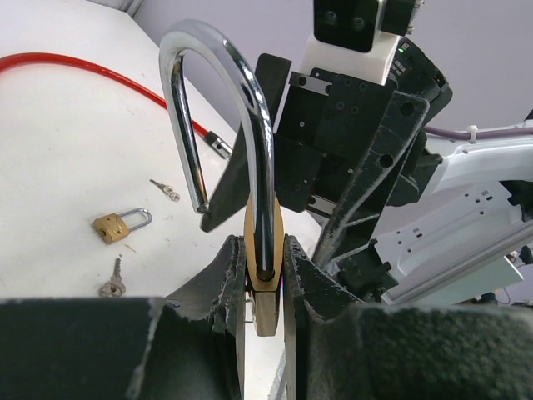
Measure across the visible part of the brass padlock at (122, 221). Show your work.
True size ≈ 2.5 cm
Endpoints: (120, 214), (127, 235)
Size in pixels = √((127 − 120)² + (235 − 214)²) = 22 px
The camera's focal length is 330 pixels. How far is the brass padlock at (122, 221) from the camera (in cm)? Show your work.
Depth = focal length × true size / size in pixels = 330 × 2.5 / 22 = 37.5 cm
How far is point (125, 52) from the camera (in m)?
0.640
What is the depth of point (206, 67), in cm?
79.8
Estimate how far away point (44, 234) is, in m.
0.302
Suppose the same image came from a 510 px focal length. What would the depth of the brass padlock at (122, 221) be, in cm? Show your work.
Depth = focal length × true size / size in pixels = 510 × 2.5 / 22 = 58.0 cm
